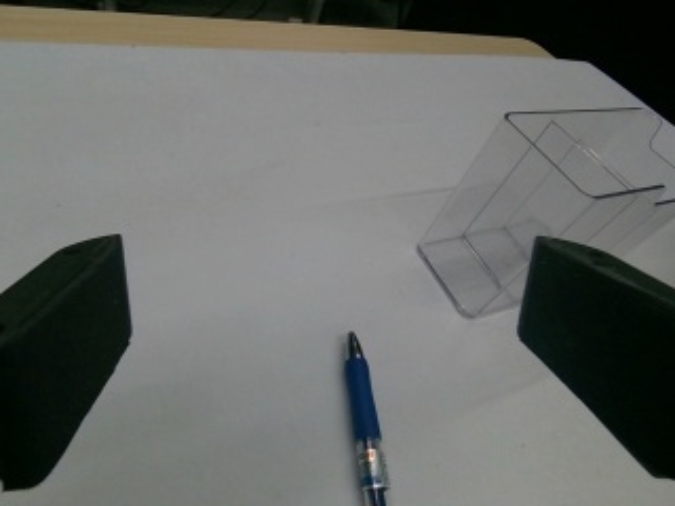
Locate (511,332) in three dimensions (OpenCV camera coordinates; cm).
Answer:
(10.3, 4.7, 28.3)

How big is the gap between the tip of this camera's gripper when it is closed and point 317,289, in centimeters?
14.5

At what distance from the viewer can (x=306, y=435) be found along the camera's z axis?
0.20 m

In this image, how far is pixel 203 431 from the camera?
0.19 metres

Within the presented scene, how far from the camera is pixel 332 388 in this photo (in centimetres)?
22.2

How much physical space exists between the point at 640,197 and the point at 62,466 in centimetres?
27.9

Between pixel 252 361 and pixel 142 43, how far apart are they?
325 mm

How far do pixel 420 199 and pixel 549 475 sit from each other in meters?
0.19

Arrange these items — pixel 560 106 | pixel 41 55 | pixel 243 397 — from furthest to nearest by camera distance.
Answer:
pixel 560 106, pixel 41 55, pixel 243 397

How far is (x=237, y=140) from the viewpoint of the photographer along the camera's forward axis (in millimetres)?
318

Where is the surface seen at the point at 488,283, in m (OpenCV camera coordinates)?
(0.089, 0.018, 0.281)

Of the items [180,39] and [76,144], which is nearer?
[76,144]

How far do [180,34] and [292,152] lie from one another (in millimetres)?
200

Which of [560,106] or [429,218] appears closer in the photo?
[429,218]

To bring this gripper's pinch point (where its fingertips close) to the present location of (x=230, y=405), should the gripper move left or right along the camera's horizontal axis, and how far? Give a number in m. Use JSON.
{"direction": "left", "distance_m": 0.047}

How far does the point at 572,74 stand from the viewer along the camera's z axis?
597 mm

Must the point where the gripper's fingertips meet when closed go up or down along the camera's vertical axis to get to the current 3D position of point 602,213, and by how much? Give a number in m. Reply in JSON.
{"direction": "up", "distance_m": 0.026}

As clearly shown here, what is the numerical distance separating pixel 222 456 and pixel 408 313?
0.426 ft

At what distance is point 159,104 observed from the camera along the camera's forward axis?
0.32 m

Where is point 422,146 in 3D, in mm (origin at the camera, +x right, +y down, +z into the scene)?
(69, -88, 385)

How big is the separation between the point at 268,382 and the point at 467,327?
12.5 cm

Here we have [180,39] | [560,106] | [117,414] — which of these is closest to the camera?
[117,414]

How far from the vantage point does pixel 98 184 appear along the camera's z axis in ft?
0.84

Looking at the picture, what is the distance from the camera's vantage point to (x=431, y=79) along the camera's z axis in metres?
0.47

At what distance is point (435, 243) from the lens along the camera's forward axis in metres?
0.30

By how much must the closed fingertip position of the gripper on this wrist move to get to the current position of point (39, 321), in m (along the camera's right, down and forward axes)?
(-0.041, 0.002, -0.054)
